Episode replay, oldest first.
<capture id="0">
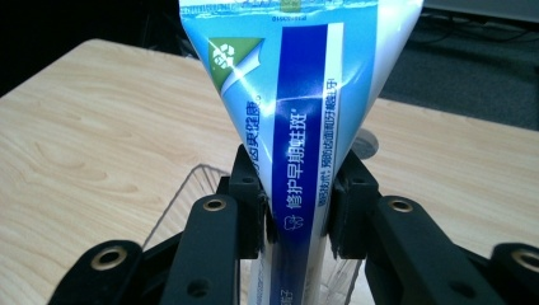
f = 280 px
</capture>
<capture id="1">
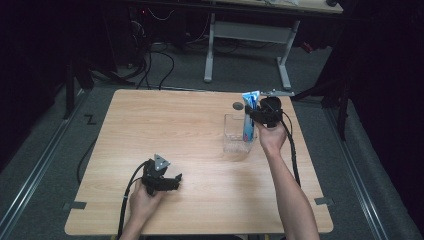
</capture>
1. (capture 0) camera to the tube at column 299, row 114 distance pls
7.3cm.
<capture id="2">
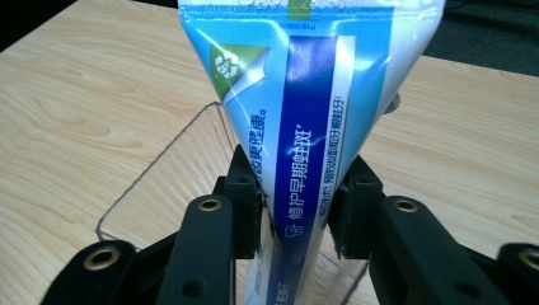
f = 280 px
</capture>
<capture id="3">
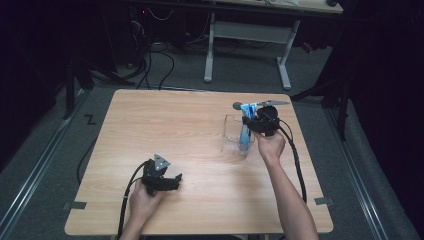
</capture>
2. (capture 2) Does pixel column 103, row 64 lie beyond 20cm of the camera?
Yes.
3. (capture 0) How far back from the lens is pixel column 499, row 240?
24.1cm.
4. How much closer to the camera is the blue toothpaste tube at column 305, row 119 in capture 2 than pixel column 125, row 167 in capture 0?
26.1cm.
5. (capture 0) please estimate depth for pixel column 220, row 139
34.8cm.
